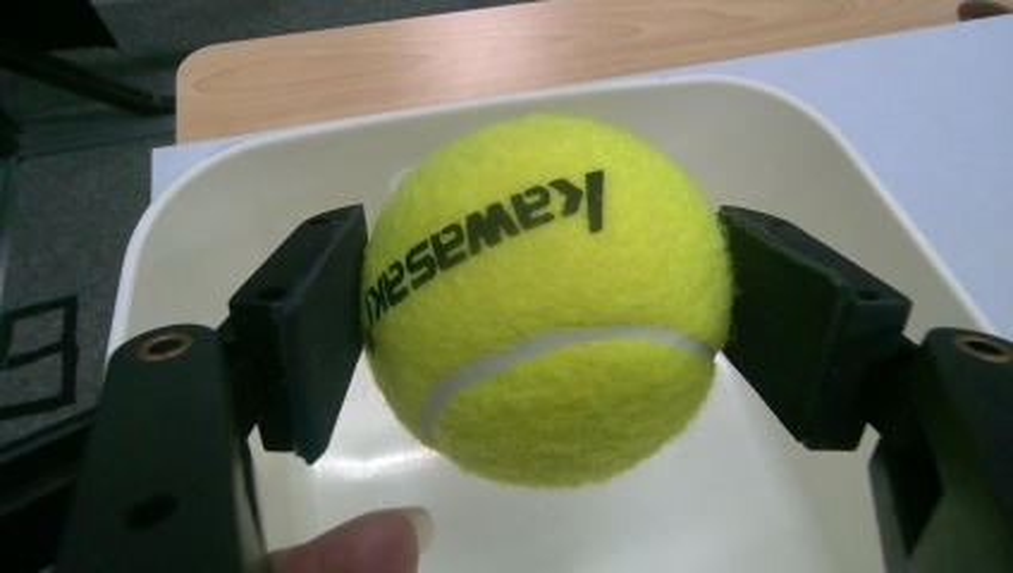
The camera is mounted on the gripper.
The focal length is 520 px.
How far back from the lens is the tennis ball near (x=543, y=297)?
About 7.8 centimeters.
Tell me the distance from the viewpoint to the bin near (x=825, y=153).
About 15.7 centimeters.
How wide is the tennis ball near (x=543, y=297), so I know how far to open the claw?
About 6.6 centimeters.
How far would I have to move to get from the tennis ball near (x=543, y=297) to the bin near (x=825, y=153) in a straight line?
About 12.8 centimeters.
